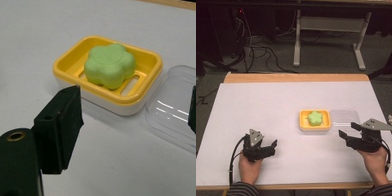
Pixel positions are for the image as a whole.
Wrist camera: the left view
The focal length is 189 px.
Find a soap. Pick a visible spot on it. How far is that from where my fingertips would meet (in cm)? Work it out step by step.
Where the fingertips would meet: at (134, 102), depth ~ 11.2 cm
Soap: at (109, 65), depth ~ 22.4 cm
Ahead = object depth - fingertip depth = 22.4 - 11.2 = 11.2 cm
Right of the fingertips ~ -2.0 cm
Down from the fingertips ~ -3.8 cm
Straight-line distance = sqrt(ahead**2 + right**2 + down**2) = sqrt(11.2**2 + (-2.0)**2 + (-3.8)**2) = 12.0 cm
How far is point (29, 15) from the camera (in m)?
0.424
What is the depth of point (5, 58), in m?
0.327
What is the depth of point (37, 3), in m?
0.464
